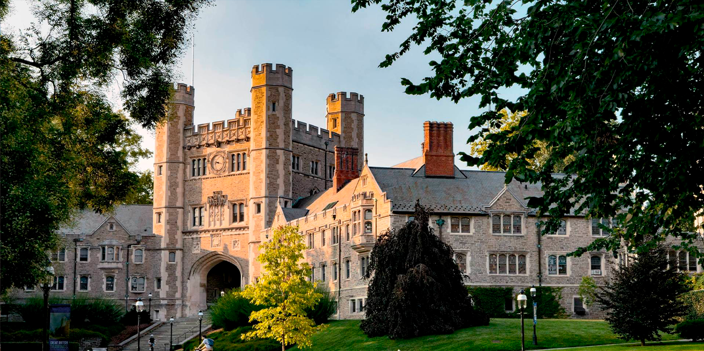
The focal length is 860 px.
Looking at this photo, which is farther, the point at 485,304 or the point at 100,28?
the point at 485,304

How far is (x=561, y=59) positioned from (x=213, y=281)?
65.0 meters

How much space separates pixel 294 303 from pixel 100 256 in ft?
129

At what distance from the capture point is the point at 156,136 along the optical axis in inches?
3012

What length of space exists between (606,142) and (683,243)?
4.79 m

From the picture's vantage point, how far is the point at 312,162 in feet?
244

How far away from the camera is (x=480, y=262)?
47.4 m

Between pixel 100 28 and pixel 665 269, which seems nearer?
pixel 100 28

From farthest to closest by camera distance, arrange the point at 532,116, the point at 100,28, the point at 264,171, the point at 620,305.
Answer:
the point at 264,171
the point at 620,305
the point at 100,28
the point at 532,116

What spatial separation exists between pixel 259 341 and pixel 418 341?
12.5 m

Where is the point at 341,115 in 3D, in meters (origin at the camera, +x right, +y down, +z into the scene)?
(-0.93, -5.44, 78.62)

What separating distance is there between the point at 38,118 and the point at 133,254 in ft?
184

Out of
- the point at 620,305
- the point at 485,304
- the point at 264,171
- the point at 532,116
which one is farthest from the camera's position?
the point at 264,171

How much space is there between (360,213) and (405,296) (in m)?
12.3

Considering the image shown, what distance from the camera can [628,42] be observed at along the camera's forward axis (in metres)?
12.7

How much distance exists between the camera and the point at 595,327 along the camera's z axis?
121 feet

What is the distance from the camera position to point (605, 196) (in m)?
15.6

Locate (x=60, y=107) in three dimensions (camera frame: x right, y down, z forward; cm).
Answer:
(-742, -174, 2195)

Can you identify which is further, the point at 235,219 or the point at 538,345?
the point at 235,219

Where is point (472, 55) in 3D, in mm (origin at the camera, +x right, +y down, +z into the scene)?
(2115, -2095, 15102)

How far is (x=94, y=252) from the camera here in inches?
2977

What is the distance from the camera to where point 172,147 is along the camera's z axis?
75.9 meters

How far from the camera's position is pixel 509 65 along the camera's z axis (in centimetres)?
1443
